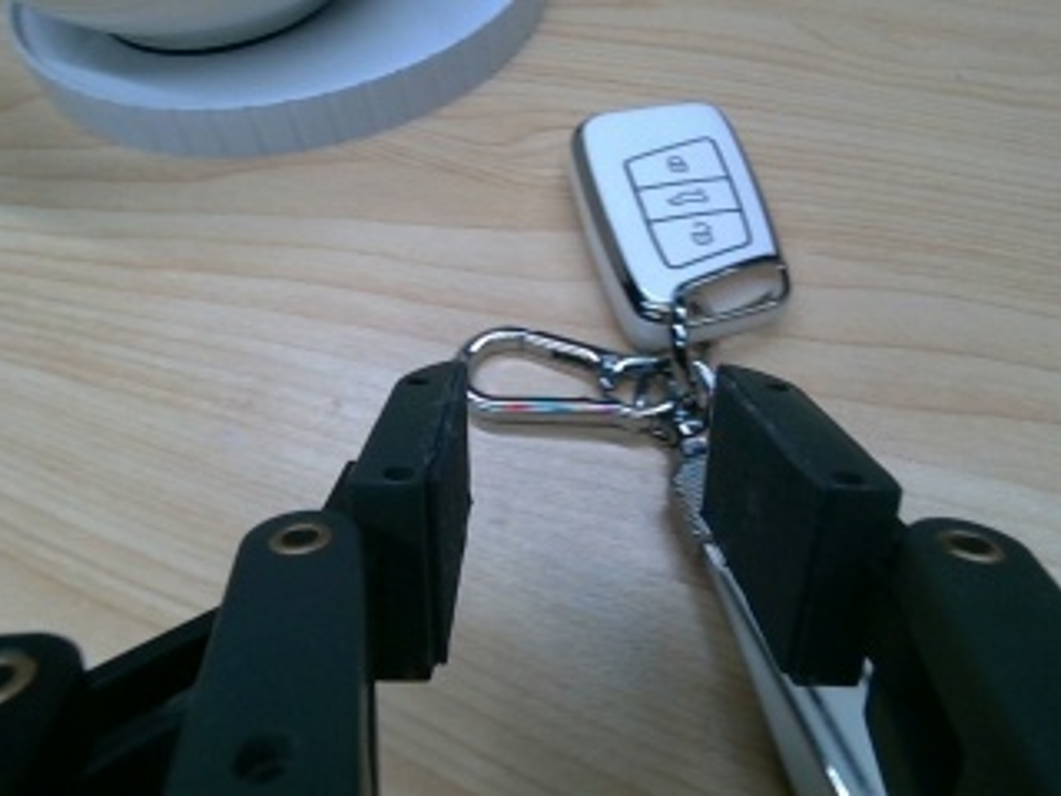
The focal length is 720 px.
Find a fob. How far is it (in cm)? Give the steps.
Location: (674, 217)
Edges: (591, 250), (757, 192)
Apparent span = √((757 - 591)² + (250 - 192)²) = 176 px
True span ≈ 3.8 cm
Depth = focal length × true span / apparent span = 720 × 3.8 / 176 = 15.5 cm
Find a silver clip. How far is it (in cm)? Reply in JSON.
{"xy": [641, 376], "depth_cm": 14.5}
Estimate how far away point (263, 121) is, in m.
0.186
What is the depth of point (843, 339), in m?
0.153
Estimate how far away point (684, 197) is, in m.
0.155
